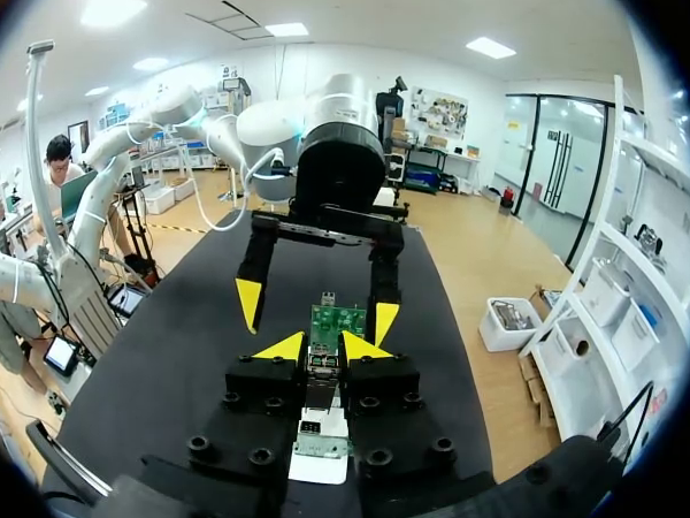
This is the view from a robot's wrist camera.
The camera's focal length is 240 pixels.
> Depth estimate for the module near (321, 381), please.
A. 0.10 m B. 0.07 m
A. 0.10 m
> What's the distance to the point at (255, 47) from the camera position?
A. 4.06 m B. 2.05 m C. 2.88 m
C. 2.88 m
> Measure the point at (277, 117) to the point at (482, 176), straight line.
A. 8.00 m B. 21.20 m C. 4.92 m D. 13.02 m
C. 4.92 m
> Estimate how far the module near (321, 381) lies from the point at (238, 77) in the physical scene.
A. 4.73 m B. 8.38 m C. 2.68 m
A. 4.73 m
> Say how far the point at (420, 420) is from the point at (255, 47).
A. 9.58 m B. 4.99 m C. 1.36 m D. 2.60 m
B. 4.99 m
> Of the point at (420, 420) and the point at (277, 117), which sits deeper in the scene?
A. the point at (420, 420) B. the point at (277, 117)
B. the point at (277, 117)
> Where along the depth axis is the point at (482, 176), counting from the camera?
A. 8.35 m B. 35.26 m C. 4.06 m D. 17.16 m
C. 4.06 m
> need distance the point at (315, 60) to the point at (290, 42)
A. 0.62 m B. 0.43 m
A. 0.62 m
